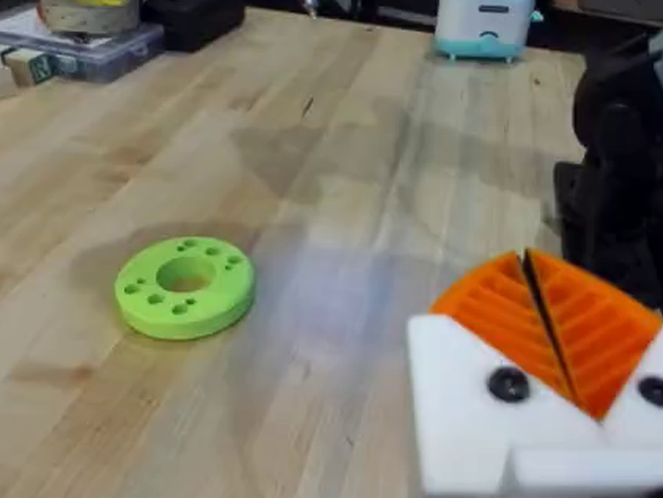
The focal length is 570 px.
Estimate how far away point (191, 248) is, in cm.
40.5
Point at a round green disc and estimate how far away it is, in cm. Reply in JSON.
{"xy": [188, 279], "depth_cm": 40.3}
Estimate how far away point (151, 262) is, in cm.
39.0
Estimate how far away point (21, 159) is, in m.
0.52
